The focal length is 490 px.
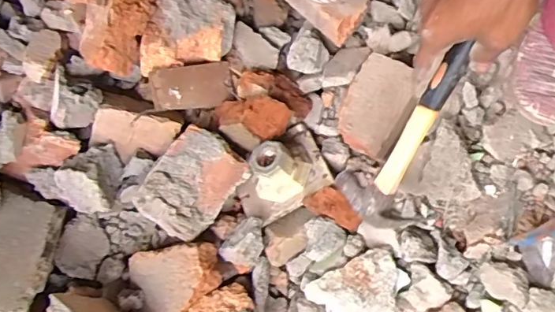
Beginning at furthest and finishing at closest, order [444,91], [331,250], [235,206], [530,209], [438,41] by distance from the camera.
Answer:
[235,206] → [331,250] → [530,209] → [444,91] → [438,41]

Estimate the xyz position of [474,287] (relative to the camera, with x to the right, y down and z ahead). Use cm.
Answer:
(23.1, 15.4, 57.4)

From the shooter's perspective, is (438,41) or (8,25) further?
(8,25)

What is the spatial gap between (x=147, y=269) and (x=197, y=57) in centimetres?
30.5

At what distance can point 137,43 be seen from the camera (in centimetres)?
67.3

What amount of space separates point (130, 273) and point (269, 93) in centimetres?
31.3

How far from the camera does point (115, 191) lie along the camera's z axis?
0.695m

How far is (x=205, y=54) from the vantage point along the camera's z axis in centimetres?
70.3

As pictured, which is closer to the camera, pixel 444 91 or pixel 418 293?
pixel 444 91

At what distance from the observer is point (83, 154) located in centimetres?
66.3

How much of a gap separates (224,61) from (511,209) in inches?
16.92

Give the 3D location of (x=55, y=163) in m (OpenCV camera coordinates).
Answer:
(-0.304, 0.010, 0.666)

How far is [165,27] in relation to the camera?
2.209ft

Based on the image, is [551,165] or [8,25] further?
[8,25]

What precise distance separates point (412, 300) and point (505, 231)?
0.445ft

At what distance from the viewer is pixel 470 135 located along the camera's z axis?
621 millimetres

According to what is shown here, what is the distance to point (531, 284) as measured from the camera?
1.765 feet

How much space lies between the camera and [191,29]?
0.679 metres

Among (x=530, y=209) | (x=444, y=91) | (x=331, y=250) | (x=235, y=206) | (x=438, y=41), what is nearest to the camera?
(x=438, y=41)

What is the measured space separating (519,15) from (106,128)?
52.5 centimetres

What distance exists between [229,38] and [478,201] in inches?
15.86

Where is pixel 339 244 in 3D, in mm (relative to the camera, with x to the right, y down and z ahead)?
(81, 117, 642)

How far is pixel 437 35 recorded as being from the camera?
1.312 feet
